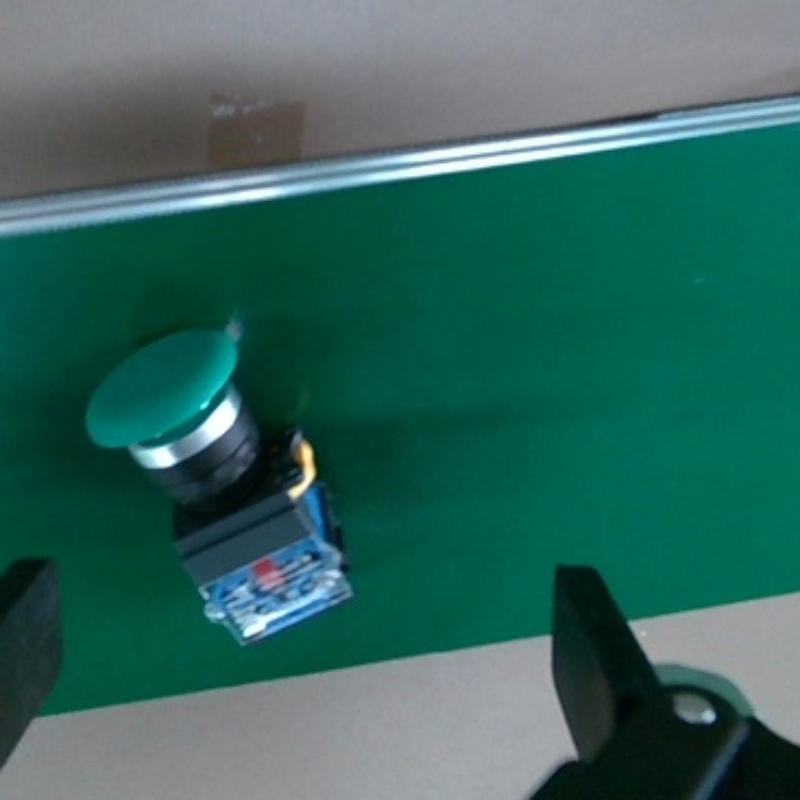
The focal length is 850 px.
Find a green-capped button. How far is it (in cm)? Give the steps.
Position in the image: (158, 395)
Edge pixels: (86, 422), (235, 356)
Span in the image = sqrt((235 - 86)**2 + (422 - 356)**2) = 163 px
Physical span ~ 3.9 cm
Distance = focal length * physical span / span in the image = 850 * 3.9 / 163 = 20.3 cm
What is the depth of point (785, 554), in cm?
25.2
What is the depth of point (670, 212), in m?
0.214
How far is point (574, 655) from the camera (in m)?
0.131
